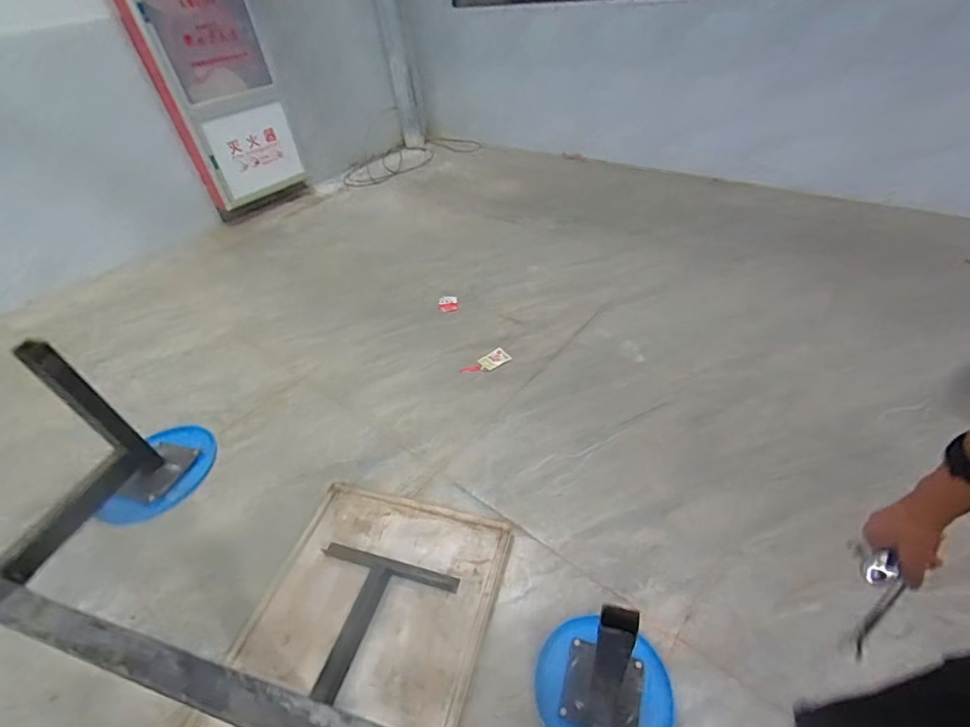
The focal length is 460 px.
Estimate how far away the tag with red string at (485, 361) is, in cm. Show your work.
Edges: (463, 373), (503, 349)
Physical span ≈ 19.3 cm
Span in pixels = √((503 − 463)² + (373 − 349)²) = 47 px
Distance = focal length × physical span ÷ span in pixels = 460 × 19.3 ÷ 47 = 188.9 cm
